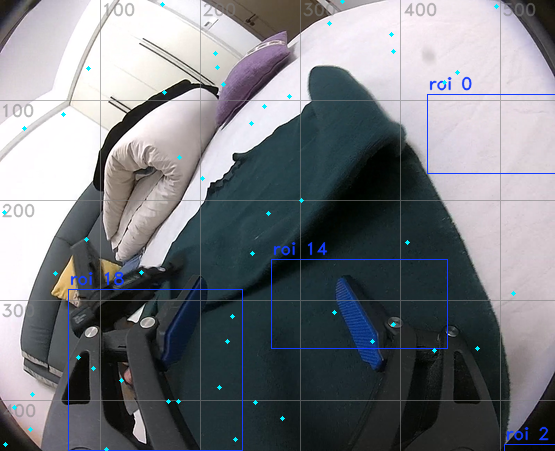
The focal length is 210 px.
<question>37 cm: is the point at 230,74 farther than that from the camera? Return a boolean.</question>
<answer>True</answer>
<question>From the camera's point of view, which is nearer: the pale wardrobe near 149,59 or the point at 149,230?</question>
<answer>The point at 149,230.</answer>
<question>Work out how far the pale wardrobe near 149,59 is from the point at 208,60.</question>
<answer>Approximately 70.3 cm.</answer>
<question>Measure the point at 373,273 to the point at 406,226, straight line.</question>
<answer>Approximately 3.8 cm.</answer>
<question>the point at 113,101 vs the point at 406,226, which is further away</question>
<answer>The point at 113,101.</answer>
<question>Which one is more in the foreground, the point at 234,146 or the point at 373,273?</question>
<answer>The point at 373,273.</answer>
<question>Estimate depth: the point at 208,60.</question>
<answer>Approximately 179.7 cm.</answer>
